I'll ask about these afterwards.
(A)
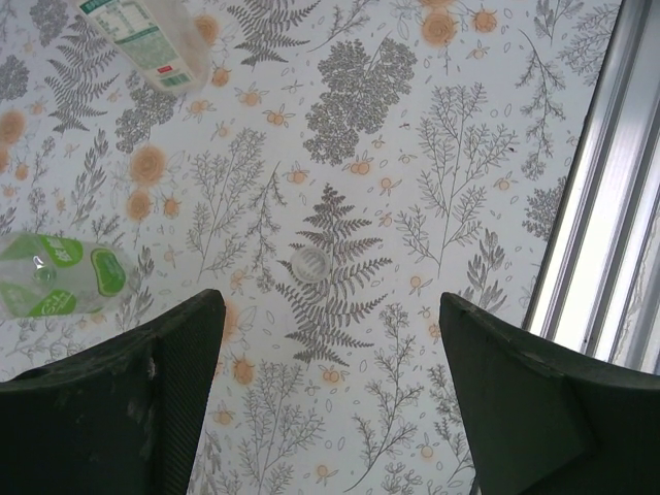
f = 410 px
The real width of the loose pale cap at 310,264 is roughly 36 mm.
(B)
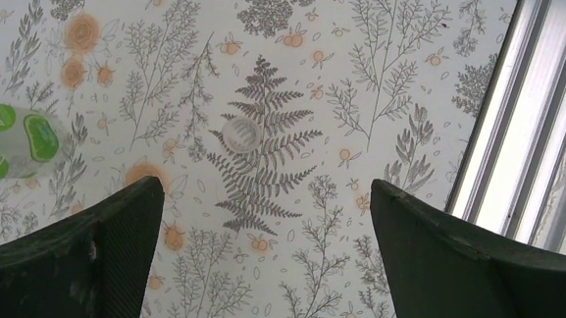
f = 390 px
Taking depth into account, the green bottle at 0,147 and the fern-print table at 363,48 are 309 mm apart.
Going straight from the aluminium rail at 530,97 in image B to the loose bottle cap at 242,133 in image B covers 235 mm.
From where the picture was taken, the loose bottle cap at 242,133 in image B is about 348 mm away.
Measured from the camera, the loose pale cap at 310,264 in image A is 361 mm away.
